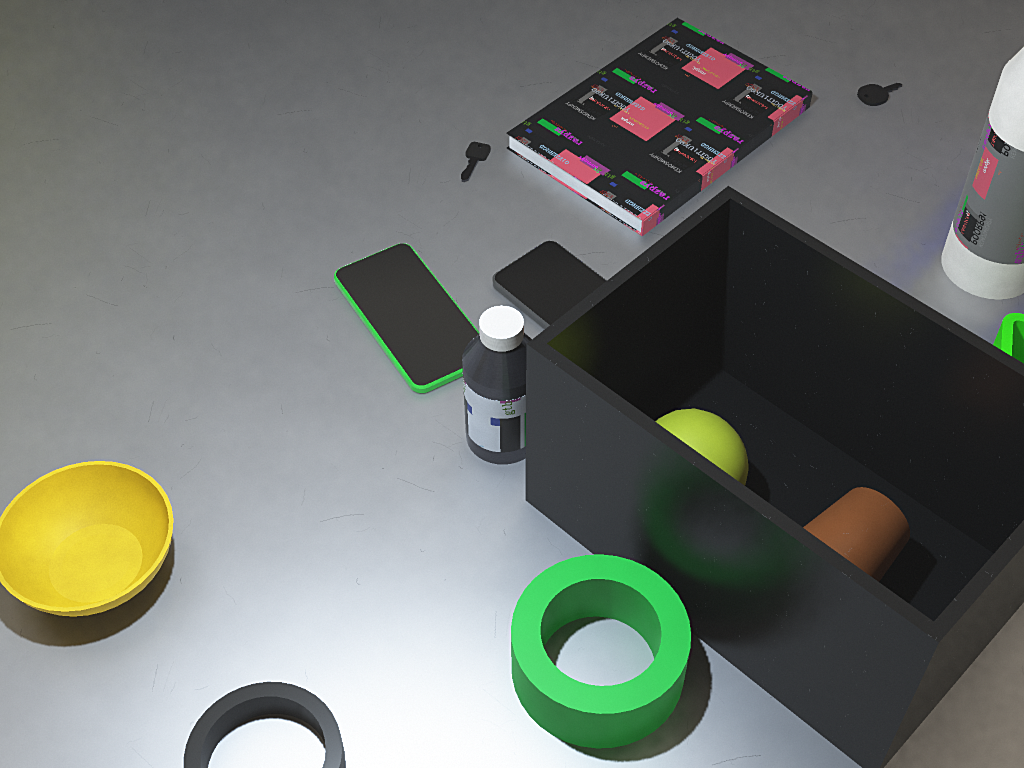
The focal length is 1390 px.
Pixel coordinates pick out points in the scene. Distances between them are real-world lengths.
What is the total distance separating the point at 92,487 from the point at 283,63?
511 mm

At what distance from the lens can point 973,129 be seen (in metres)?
1.251

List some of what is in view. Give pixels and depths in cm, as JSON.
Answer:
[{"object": "key", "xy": [876, 93], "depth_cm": 127.8}]

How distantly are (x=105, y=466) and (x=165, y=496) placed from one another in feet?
0.175

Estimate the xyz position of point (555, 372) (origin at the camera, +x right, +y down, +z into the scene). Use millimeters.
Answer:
(27, -7, 860)

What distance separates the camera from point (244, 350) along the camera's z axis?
42.84 inches

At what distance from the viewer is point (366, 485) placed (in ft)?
3.299

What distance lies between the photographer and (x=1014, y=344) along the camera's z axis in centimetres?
103.7

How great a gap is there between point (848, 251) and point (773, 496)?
0.869 feet

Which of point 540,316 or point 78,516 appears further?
point 540,316

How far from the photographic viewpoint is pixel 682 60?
1.287m

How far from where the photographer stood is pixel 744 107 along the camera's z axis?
1244 millimetres

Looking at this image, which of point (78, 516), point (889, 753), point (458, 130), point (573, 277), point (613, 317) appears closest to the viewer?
point (889, 753)

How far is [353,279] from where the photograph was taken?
112.5cm

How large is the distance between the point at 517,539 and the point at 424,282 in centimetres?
25.2

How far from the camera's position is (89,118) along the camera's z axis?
4.154ft

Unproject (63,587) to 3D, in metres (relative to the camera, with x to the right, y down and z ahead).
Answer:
(-0.305, 0.138, 0.948)
